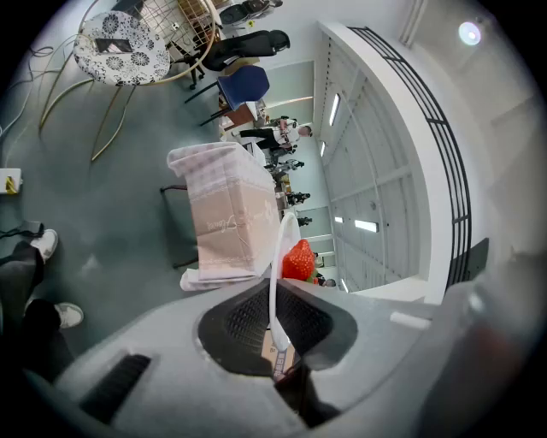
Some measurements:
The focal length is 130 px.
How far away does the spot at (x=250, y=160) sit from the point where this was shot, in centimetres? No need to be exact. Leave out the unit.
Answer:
69
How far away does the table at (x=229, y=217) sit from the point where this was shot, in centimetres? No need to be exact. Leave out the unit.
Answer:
54
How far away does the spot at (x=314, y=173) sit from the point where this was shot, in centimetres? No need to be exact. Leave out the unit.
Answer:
548
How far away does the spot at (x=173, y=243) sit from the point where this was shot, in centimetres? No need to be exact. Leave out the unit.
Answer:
78
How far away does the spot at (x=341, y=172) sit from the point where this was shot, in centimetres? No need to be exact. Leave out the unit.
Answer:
439
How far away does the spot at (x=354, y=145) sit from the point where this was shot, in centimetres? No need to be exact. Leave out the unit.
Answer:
298
